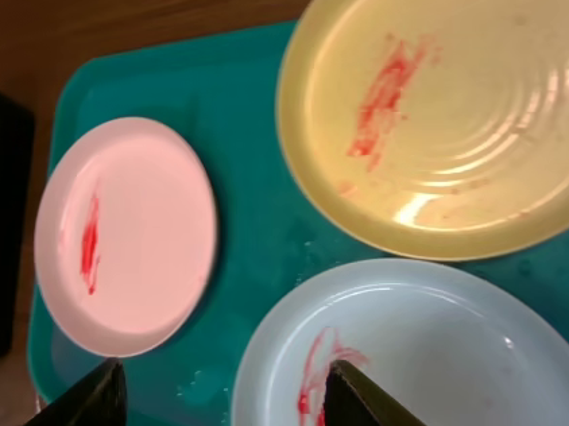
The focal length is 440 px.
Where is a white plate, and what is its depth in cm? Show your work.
Position in the image: (127, 239)
Endpoints: (126, 117), (126, 356)
Apparent size = 356 - 117 = 239 px
Real size: about 18.6 cm
Distance = focal length * real size / apparent size = 440 * 18.6 / 239 = 34.2 cm
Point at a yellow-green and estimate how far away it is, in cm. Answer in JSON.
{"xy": [471, 111], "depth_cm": 23.7}
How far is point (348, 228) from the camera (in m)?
0.253
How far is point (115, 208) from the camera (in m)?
0.368
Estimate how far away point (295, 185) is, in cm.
29.3
